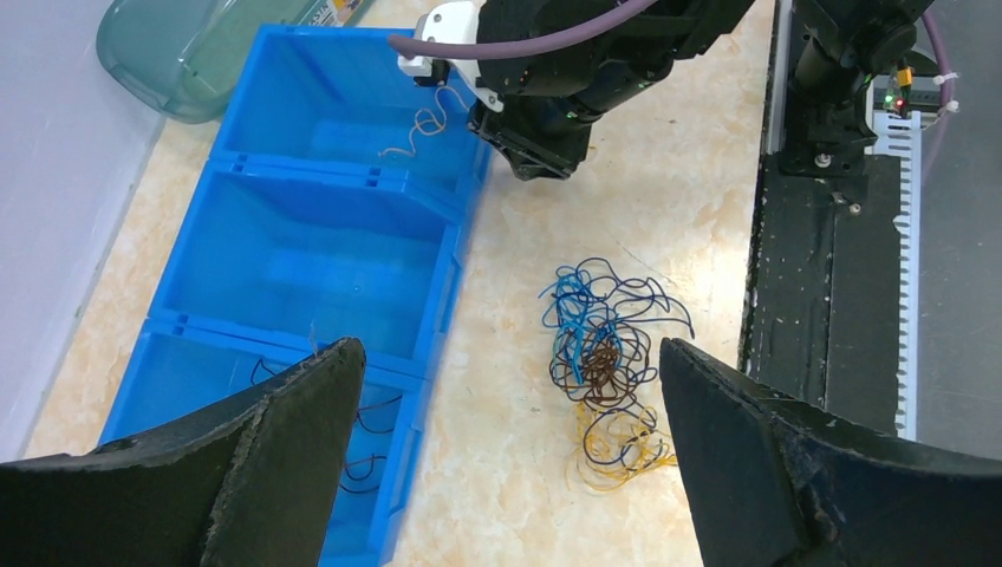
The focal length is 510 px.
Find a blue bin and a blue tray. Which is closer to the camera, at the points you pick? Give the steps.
Blue bin: pixel (193, 365), depth ≈ 47.2 cm
Blue tray: pixel (314, 260), depth ≈ 54.5 cm
Comparison: 47.2 < 54.5
Closer to the camera: blue bin
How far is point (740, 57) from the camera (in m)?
0.523
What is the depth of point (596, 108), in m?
0.348
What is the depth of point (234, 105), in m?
0.480
